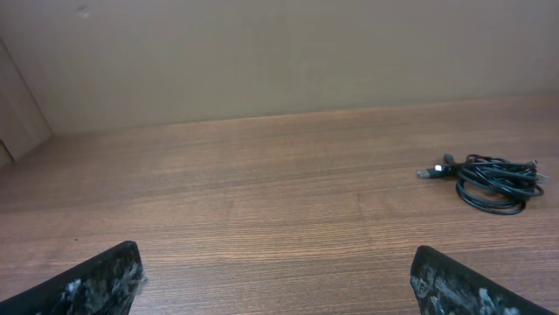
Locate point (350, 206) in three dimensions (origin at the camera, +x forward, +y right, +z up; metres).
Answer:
(0.355, 0.089, -0.060)

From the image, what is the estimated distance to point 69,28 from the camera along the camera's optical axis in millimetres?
537

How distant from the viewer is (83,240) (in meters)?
0.347

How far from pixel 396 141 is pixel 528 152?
185mm

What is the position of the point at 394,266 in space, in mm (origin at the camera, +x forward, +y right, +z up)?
(276, 112, -106)

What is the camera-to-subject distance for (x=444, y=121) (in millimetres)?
526

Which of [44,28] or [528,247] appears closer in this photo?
[528,247]

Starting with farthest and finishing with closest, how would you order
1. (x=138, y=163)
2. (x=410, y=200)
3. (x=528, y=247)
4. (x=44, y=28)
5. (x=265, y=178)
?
(x=44, y=28) → (x=138, y=163) → (x=265, y=178) → (x=410, y=200) → (x=528, y=247)

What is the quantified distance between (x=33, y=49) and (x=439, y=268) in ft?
2.486

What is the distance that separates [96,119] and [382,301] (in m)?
0.671

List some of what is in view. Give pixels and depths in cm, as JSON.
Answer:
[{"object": "plain beige wall", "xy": [279, 52], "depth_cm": 56.2}]

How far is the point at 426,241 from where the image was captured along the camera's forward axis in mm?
298

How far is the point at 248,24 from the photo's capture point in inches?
21.04

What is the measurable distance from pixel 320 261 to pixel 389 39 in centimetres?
45.9

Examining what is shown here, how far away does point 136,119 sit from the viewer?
2.082 feet

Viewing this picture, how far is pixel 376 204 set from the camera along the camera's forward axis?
35.4 cm

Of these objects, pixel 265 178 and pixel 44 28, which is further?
pixel 44 28

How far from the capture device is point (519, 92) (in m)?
0.601
